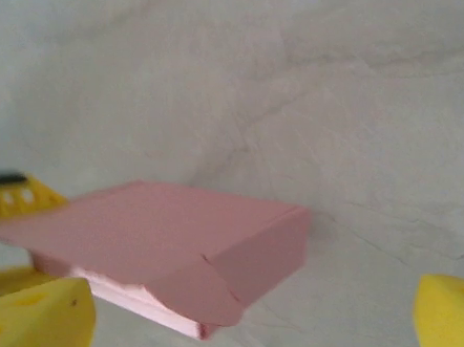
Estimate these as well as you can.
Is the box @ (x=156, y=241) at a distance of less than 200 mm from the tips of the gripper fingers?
yes
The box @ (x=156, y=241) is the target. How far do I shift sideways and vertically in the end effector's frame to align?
left 46 mm / down 61 mm
